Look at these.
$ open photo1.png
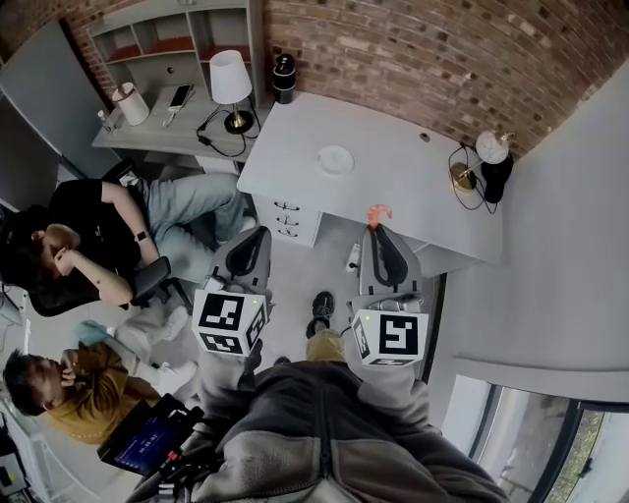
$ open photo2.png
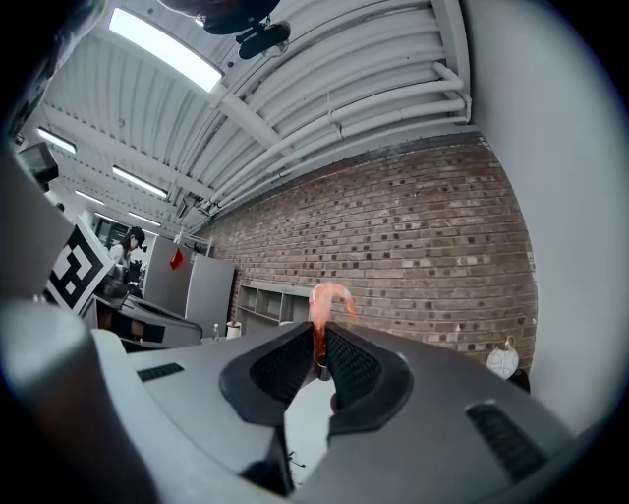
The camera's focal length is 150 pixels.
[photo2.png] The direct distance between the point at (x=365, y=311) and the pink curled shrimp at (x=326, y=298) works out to 0.8 m.
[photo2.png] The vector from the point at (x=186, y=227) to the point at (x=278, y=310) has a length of 4.4 m.
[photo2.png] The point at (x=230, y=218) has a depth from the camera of 2.4 m.
